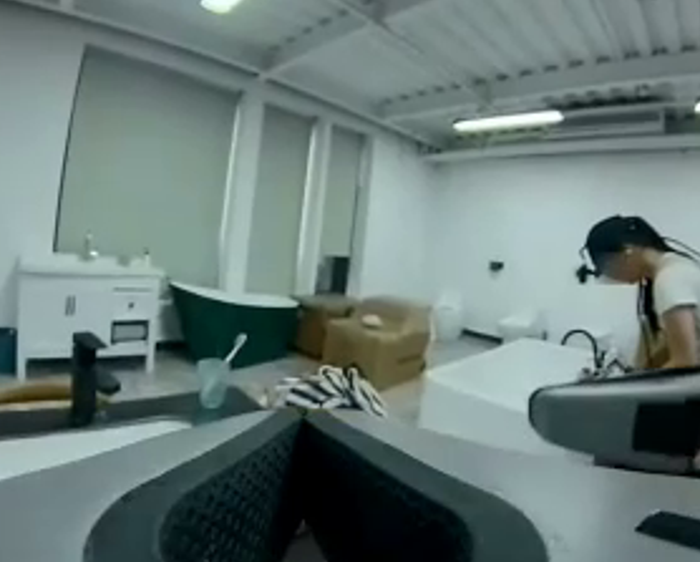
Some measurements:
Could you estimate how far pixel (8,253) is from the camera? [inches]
82.5 inches
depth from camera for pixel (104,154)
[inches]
97.6 inches
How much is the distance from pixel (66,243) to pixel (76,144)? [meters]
0.776 meters
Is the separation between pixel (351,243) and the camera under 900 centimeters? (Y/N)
Y
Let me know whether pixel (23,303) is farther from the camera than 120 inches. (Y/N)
N
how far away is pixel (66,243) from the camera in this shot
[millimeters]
2392 millimeters
